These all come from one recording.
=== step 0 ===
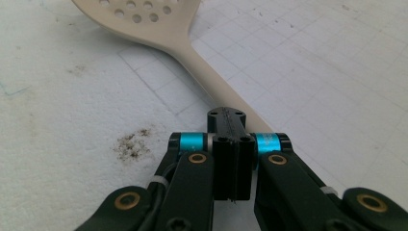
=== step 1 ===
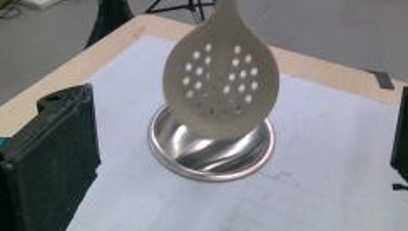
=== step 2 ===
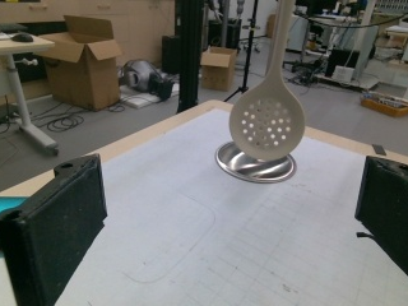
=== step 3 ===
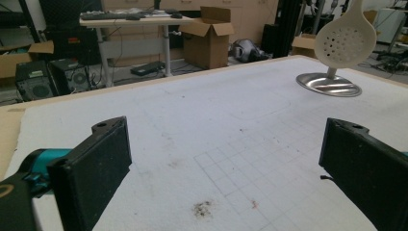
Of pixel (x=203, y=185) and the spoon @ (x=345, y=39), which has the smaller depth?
pixel (x=203, y=185)

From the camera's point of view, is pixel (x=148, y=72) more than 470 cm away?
no

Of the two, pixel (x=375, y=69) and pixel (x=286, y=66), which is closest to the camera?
pixel (x=286, y=66)

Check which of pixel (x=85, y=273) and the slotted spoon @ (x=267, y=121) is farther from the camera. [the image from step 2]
the slotted spoon @ (x=267, y=121)

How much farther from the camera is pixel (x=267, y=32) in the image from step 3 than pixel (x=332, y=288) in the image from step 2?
274 cm

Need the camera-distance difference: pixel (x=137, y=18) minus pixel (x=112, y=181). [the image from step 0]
approx. 6 cm

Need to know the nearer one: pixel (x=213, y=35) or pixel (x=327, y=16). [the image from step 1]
pixel (x=213, y=35)

